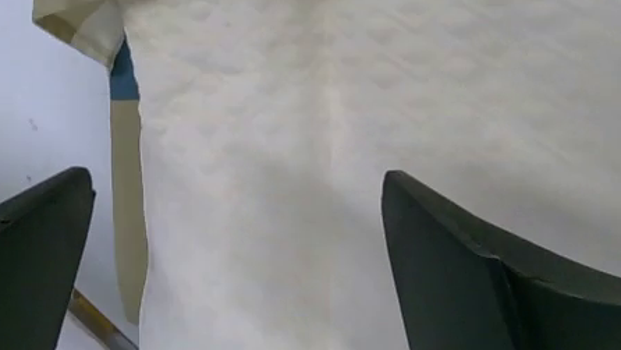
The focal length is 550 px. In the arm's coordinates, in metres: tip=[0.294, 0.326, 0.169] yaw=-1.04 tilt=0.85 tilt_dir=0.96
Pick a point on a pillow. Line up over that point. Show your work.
Pillow: pixel (258, 158)
Going straight down, the gripper lands at: (327, 135)
Error right in the image ≈ -0.024 m
Error up in the image ≈ -0.009 m
Image right, in the arm's axes = (cos(yaw), sin(yaw)) = (cos(-1.04), sin(-1.04)) = (0.506, -0.862)
Image up, in the arm's axes = (-sin(yaw), cos(yaw)) = (0.862, 0.506)
Move = error right * image right + error up * image up = -0.024 * (0.506, -0.862) + (-0.009) * (0.862, 0.506) = (-0.020, 0.016) m
Target = tip + move = (0.294, 0.326) + (-0.020, 0.016) = (0.274, 0.342) m
Distance to move = sqrt((-0.020)^2 + 0.016^2) = 0.026 m
Already lined up (within 0.02 m)? 0.026 >= 0.02, so no
